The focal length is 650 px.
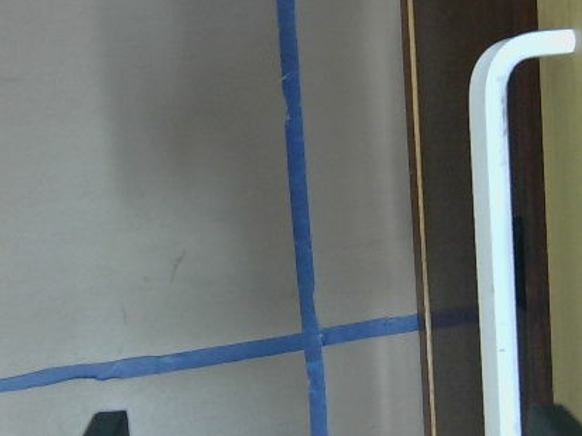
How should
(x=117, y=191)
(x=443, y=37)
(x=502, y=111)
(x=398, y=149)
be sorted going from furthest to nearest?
(x=398, y=149)
(x=117, y=191)
(x=443, y=37)
(x=502, y=111)

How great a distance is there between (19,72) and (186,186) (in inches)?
4.01

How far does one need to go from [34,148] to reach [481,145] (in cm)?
22.6

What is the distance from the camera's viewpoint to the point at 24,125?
32.7 cm

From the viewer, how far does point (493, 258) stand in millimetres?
213

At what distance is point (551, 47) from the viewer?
205 mm

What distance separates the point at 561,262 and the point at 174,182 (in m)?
0.20

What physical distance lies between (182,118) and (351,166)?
0.317 feet

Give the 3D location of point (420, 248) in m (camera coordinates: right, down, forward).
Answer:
(0.072, 0.017, 0.368)

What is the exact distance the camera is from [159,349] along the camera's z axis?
0.36 meters

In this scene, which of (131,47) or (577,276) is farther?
(131,47)

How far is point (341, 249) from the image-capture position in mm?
369

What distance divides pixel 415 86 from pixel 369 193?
64mm

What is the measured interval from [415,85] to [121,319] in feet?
0.66

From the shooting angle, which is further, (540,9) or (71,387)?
(71,387)

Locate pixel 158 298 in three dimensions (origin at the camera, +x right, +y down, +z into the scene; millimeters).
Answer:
(-71, 43, 352)

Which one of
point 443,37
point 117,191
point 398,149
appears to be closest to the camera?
point 443,37

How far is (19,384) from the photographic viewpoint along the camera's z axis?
343mm

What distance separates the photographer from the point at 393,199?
37.1cm

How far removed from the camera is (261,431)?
1.225 ft

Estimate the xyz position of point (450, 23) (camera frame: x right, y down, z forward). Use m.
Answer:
(0.074, -0.091, 0.303)

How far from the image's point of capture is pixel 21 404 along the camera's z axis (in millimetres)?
345

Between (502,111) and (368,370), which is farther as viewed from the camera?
(368,370)
